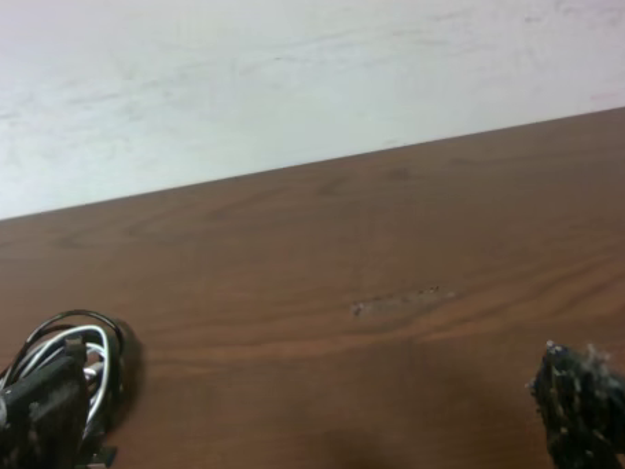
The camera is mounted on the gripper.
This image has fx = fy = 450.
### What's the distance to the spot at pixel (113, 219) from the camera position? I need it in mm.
Around 572 millimetres.

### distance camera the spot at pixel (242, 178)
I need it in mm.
It's 611 millimetres away.

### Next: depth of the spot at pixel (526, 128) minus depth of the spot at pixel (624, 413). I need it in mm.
About 515 millimetres further away.

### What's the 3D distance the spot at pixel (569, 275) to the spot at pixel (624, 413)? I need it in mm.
Roughly 314 millimetres.

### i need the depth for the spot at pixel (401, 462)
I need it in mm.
I'd estimate 245 millimetres.

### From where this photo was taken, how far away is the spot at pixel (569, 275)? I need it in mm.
344 millimetres.

